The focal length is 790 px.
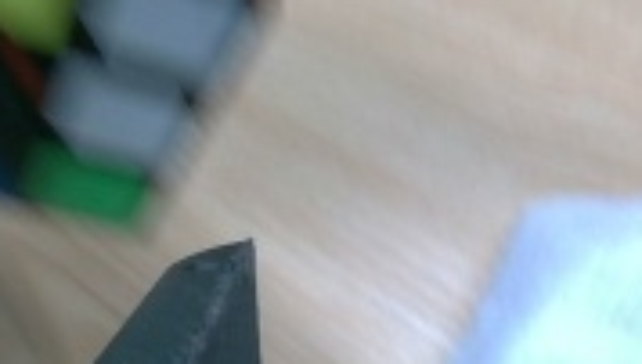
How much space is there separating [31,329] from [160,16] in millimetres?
142

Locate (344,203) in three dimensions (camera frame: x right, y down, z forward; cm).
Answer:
(0.7, 0.6, 20.7)

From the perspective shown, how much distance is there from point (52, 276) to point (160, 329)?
15.3 centimetres

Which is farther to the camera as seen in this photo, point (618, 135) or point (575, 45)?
point (575, 45)

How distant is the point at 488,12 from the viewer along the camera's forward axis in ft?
0.802

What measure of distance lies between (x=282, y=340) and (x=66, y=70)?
0.340ft

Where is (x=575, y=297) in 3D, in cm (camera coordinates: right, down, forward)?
(5.7, 2.6, 16.8)

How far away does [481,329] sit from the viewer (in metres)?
0.170

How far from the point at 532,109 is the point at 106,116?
139 millimetres

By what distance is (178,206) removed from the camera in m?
0.224

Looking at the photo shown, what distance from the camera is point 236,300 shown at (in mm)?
91

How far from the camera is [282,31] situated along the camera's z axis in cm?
26.7

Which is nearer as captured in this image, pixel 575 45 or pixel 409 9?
pixel 575 45

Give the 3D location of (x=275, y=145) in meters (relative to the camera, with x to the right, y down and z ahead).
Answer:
(-0.012, -0.010, 0.230)

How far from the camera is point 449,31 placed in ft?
0.798

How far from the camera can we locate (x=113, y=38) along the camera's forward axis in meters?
0.092

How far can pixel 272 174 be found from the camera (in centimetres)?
22.2

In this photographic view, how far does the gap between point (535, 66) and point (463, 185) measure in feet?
0.155

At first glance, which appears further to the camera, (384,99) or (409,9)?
(409,9)

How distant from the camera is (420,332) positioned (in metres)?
0.174

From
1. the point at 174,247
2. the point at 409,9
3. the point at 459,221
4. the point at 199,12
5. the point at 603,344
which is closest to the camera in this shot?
the point at 199,12

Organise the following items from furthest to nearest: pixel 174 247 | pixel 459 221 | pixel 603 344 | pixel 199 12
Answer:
pixel 174 247 > pixel 459 221 > pixel 603 344 > pixel 199 12
